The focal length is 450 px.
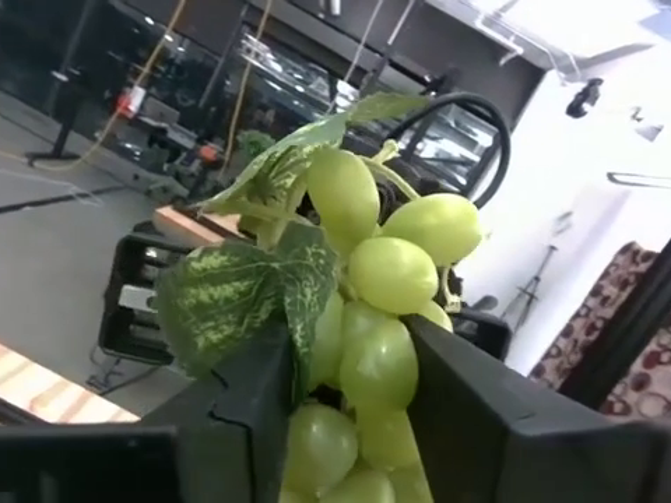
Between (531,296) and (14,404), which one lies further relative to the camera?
(531,296)

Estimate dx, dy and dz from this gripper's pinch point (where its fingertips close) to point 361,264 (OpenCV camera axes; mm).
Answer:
(4, -17, -6)

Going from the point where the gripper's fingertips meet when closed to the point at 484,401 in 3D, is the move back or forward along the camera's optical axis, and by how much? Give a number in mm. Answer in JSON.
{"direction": "back", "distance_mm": 44}

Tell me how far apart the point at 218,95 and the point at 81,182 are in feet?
5.05

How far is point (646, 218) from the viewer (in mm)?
3809

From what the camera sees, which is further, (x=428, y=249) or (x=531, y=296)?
(x=531, y=296)

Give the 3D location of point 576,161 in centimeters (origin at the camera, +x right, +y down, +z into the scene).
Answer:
(230.4, -86.5, 451.1)

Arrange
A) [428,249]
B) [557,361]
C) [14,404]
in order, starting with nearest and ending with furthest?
1. [428,249]
2. [14,404]
3. [557,361]

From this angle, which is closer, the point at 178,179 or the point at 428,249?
the point at 428,249

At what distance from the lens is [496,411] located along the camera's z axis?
0.06 meters

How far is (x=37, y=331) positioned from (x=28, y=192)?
5.886 feet

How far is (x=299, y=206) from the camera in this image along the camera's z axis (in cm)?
12.9

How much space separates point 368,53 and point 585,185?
250.8 centimetres

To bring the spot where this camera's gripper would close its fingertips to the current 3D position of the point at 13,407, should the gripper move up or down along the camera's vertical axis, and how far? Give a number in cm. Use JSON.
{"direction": "down", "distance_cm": 20.1}

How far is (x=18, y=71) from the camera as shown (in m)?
4.22

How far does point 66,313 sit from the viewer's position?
2276mm

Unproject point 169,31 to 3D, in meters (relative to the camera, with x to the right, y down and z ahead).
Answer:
(-1.575, -2.089, 4.181)

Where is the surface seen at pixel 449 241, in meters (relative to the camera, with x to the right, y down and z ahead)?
(0.027, -0.003, 0.112)

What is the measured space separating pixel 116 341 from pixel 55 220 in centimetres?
354.9

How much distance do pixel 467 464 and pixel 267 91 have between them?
190.01 inches

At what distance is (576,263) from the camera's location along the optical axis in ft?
13.95

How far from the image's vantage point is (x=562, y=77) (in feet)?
14.79

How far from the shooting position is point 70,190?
12.315 feet

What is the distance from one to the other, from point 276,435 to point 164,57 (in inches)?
190.40

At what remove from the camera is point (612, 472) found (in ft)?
0.14

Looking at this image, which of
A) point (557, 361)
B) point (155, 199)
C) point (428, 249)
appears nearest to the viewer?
point (428, 249)

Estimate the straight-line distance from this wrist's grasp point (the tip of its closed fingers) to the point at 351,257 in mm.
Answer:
19
